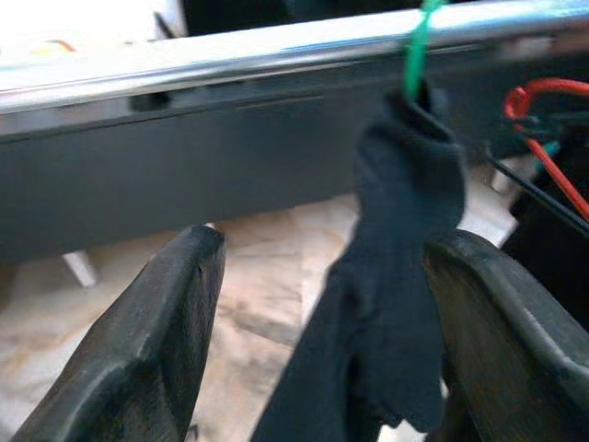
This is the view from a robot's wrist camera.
Report the depth value at point [502, 340]. In millimeters, please. Roughly is fine. Answer in JSON. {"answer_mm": 66}
Which one is less deep in the scene, point [259, 369] or point [210, 299]? Answer in JSON. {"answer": "point [210, 299]"}
Report the depth value at point [477, 260]. In millimeters, please. Roughly is fine. Answer in JSON. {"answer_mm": 76}
Give me the depth of point [244, 107]. In millimeters, please. Roughly is fine. Answer in JSON. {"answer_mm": 850}
Point [121, 216] is less than 2000 mm from camera, true? Answer in JSON. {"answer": true}
Guess how far point [245, 173] is from the lens. In millimeters, please. Roughly is fine. Answer in JSON. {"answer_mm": 943}
Between point [477, 260] and point [121, 216], what's the distance? In millimeters, please. Roughly is fine. Answer in JSON. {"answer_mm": 977}
